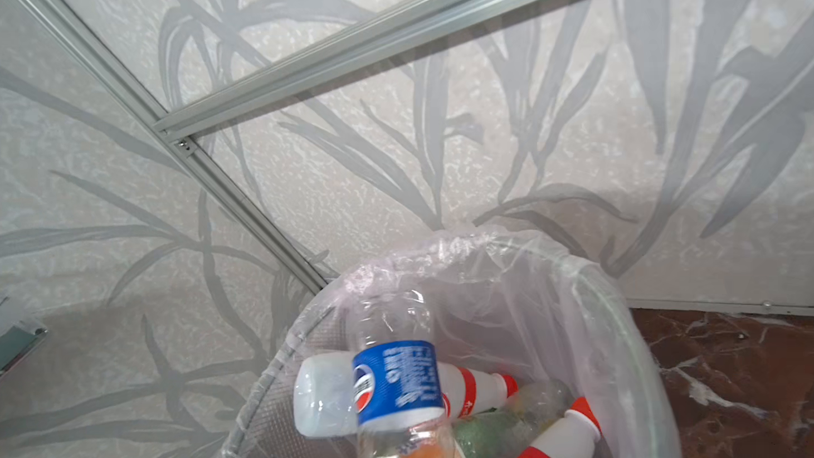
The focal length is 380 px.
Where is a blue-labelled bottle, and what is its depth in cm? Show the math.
Position in the image: (404, 425)
Edges: (358, 433), (449, 422)
Apparent span = √((449 − 358)² + (433 − 422)²) = 92 px
Real span ≈ 6.2 cm
Distance = focal length × real span ÷ apparent span = 380 × 6.2 ÷ 92 = 25.6 cm
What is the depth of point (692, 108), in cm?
32.8
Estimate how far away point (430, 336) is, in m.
0.310
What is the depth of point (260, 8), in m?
0.406
